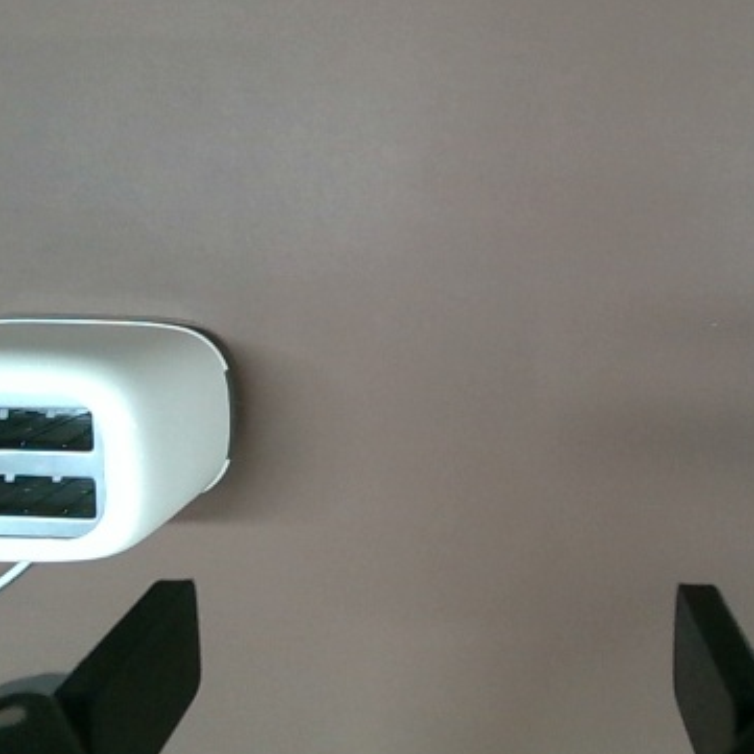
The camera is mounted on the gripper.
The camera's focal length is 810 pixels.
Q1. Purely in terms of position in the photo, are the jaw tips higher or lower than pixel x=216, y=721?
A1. Higher.

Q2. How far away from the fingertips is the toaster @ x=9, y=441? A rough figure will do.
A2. 0.45 metres.

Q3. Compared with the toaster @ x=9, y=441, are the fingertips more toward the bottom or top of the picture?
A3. Bottom.

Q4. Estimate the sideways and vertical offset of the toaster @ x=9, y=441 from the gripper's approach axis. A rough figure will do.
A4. 0.29 metres to the left, 0.04 metres down.

